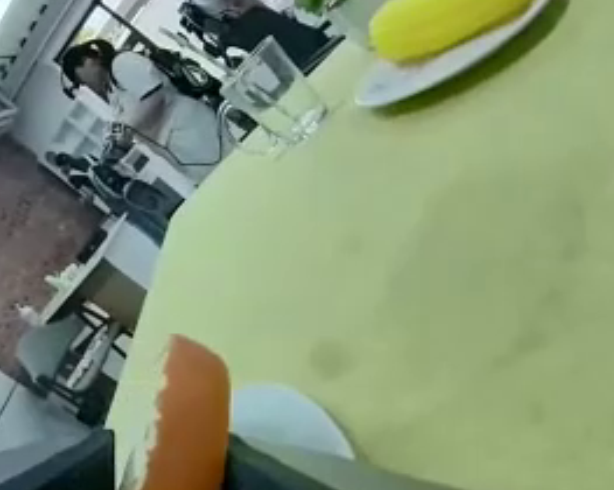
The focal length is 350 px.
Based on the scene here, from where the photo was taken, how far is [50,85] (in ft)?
10.604

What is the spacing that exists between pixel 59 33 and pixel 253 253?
185.83 inches

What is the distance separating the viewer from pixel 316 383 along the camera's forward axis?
171 millimetres

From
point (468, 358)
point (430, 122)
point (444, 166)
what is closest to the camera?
point (468, 358)

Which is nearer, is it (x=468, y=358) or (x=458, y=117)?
(x=468, y=358)

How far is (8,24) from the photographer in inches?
93.95

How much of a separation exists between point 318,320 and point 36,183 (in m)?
4.480

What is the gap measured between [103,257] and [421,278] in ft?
6.050

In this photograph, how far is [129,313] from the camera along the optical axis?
184.9cm

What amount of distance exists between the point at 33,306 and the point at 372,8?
3.196 meters

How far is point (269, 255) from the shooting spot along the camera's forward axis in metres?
0.289

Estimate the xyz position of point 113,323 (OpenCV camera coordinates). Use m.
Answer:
(-1.051, 0.448, 1.726)

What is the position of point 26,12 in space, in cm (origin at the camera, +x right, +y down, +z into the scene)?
(-269.8, -263.6, 256.1)

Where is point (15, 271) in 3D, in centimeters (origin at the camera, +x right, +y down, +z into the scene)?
(-252.0, 22.8, 236.3)

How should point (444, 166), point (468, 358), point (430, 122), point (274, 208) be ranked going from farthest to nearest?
point (274, 208)
point (430, 122)
point (444, 166)
point (468, 358)

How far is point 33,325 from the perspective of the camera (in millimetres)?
1777

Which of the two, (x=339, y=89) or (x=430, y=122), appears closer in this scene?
(x=430, y=122)

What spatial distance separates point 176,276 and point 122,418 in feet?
0.619

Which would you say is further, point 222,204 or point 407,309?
point 222,204

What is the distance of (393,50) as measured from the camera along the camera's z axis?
293 mm

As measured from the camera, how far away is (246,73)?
33.5 cm

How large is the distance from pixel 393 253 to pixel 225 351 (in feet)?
0.416

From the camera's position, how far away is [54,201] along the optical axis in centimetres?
341.5
